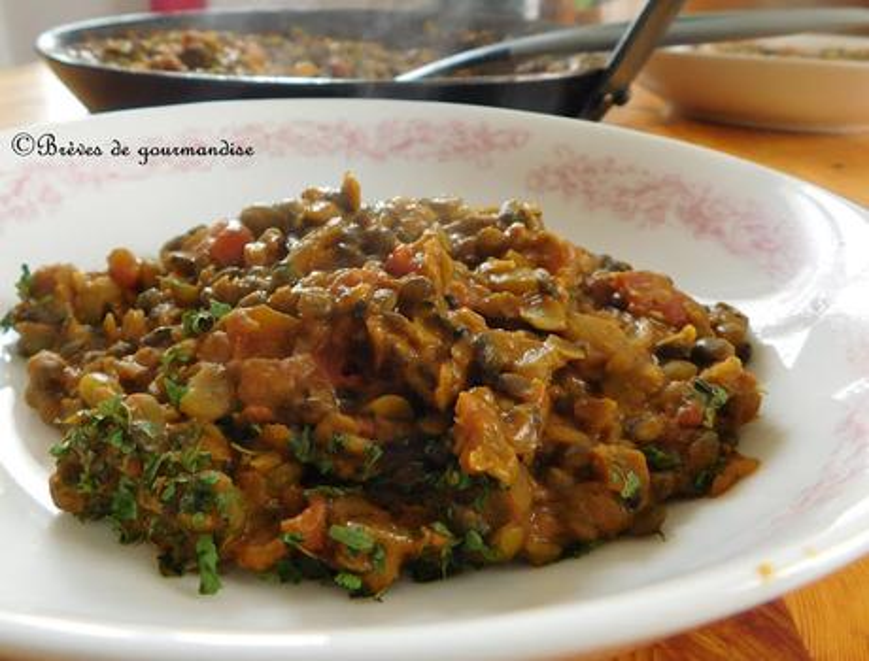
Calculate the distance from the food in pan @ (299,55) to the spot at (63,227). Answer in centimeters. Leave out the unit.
28.4
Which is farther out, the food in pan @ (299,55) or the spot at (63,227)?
food in pan @ (299,55)
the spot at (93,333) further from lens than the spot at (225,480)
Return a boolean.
True
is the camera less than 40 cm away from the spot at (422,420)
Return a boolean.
True
